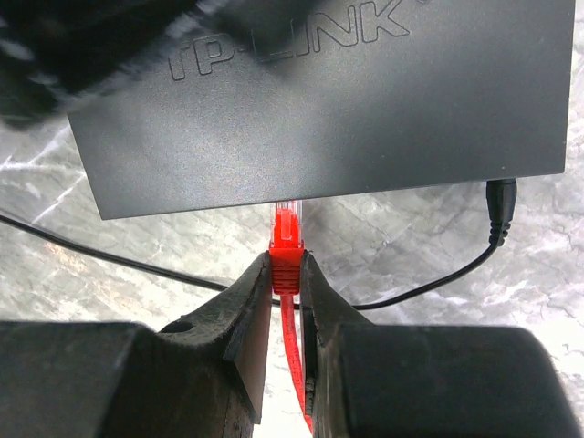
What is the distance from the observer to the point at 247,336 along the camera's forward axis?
7.8 centimetres

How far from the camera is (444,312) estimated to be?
0.159 metres

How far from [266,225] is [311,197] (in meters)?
0.048

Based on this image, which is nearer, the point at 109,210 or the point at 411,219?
the point at 109,210

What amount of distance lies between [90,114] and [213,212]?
63 mm

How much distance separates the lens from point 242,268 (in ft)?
0.561

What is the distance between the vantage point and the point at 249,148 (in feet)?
0.365

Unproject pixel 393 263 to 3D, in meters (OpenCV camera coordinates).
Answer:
(0.041, 0.020, 0.155)

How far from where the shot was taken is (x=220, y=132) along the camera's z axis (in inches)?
4.35

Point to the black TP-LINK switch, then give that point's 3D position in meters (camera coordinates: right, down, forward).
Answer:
[347,100], at (0.014, -0.034, 0.104)

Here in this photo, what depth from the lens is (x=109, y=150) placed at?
11.8 centimetres

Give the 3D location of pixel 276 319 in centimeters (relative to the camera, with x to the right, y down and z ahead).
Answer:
(-1.1, 5.1, 17.8)

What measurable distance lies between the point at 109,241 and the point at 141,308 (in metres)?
0.041

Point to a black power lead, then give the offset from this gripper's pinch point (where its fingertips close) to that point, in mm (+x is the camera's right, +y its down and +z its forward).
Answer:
(500, 205), offset (74, -22, -27)

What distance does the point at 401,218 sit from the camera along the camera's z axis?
0.147m

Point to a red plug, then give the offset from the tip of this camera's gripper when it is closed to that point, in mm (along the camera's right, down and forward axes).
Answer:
(286,242), offset (0, -9, -13)

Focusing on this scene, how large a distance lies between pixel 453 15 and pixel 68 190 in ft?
0.579

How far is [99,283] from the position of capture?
0.192 metres

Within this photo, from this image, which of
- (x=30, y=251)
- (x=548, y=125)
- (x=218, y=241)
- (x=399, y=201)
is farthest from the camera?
(x=30, y=251)

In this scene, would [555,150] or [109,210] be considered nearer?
[555,150]
